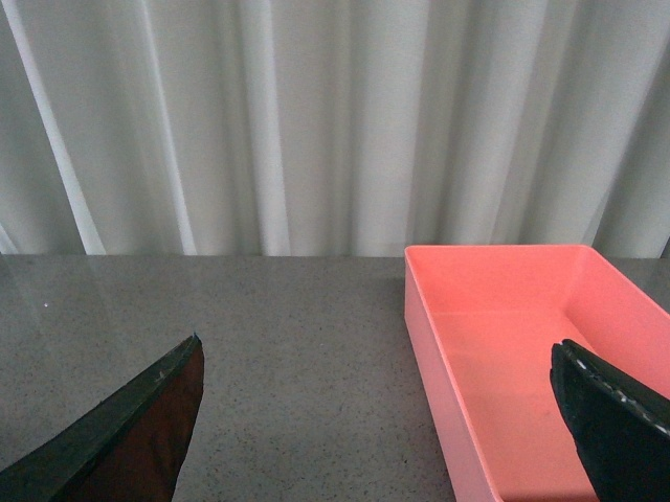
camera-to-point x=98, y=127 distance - 605 mm.
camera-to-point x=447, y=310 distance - 565 mm.
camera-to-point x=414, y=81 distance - 549 mm.
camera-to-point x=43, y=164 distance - 657 mm.
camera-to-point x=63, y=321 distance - 551 mm.
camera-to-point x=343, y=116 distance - 619 mm.
